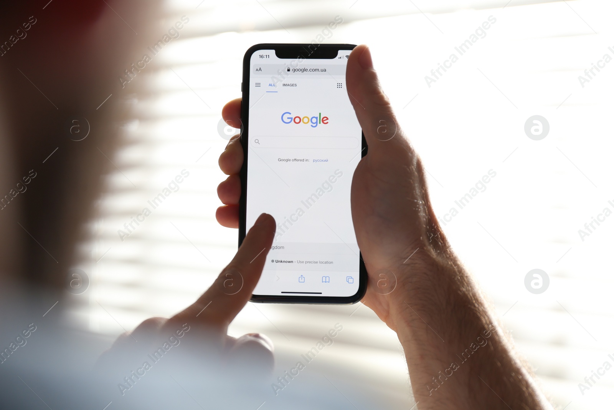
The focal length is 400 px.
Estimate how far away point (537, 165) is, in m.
0.233
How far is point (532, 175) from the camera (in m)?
0.234
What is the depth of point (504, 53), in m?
0.239
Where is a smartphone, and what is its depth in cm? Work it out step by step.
Pixel: (301, 171)
Edges: (290, 45), (312, 302)
Apparent span = √((312 − 290)² + (302 − 45)²) = 258 px
Physical span ≈ 14.3 cm
Distance = focal length × physical span / apparent span = 400 × 14.3 / 258 = 22.2 cm
